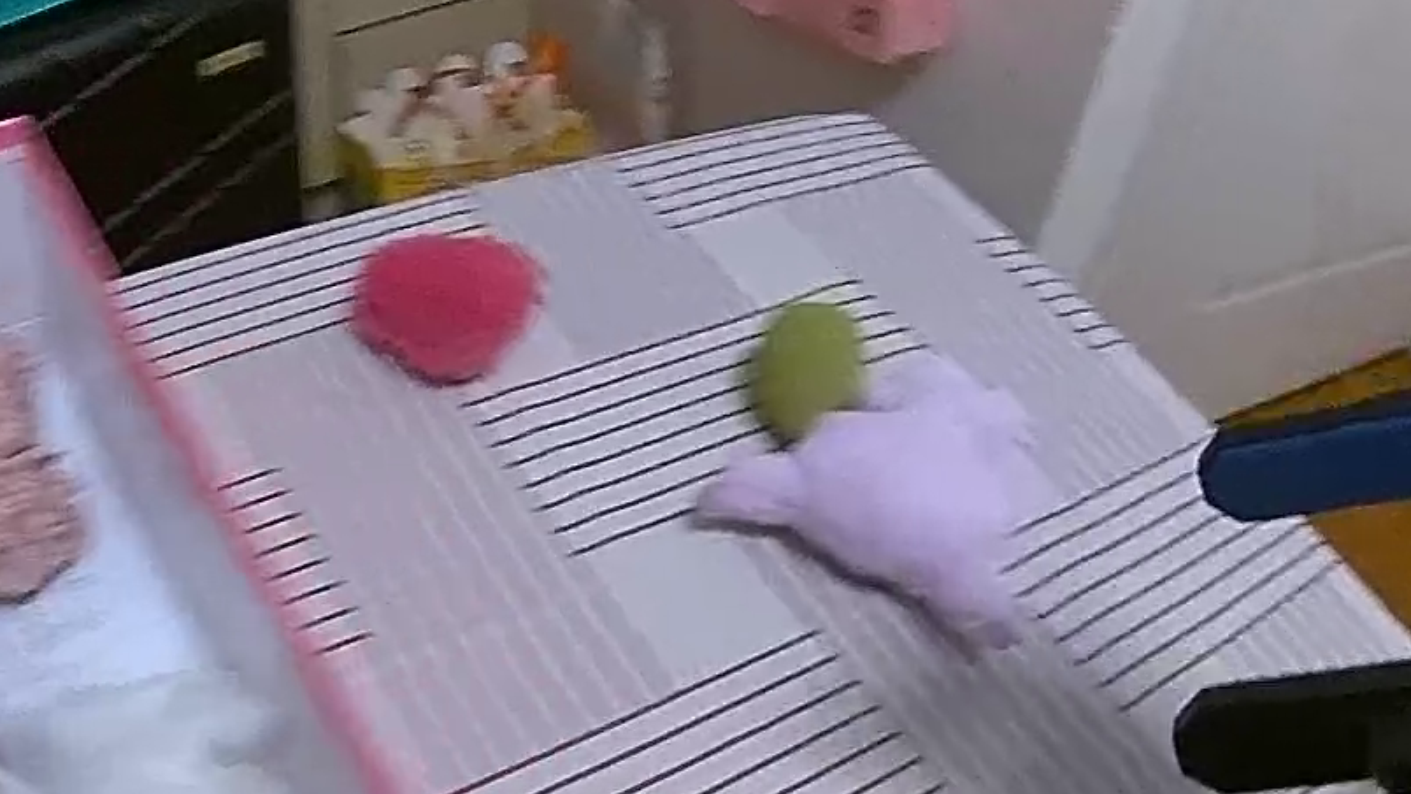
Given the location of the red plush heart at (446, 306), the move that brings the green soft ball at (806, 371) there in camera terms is 0.125 m left, 0.022 m up and 0.001 m back.
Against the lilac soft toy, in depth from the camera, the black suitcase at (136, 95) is farther.
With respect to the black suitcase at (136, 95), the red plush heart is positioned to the right in the frame.
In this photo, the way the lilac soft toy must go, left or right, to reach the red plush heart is left.
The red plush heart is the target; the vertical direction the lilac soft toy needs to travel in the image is up.
